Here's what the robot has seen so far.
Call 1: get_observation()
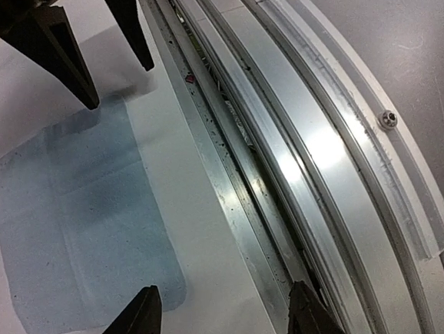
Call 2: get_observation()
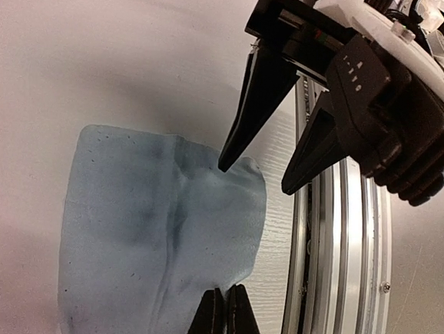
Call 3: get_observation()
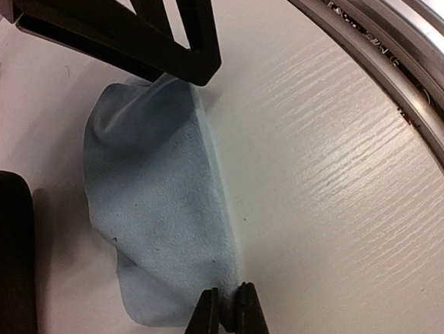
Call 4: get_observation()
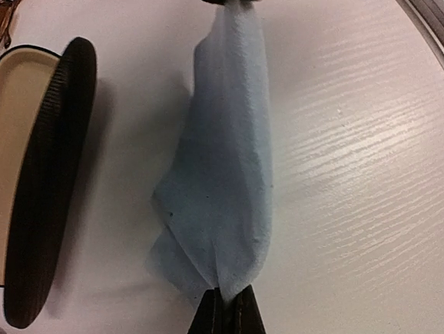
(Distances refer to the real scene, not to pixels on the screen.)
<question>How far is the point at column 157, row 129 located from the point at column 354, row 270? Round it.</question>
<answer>5 inches.</answer>
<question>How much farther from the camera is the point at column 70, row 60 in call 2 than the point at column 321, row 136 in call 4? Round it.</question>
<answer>2 inches.</answer>
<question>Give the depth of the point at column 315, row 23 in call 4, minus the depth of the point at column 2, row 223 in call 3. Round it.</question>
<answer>1 inch.</answer>
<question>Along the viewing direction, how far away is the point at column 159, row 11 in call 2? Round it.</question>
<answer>8 inches.</answer>
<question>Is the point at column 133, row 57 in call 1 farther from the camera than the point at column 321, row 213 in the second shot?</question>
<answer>No.</answer>
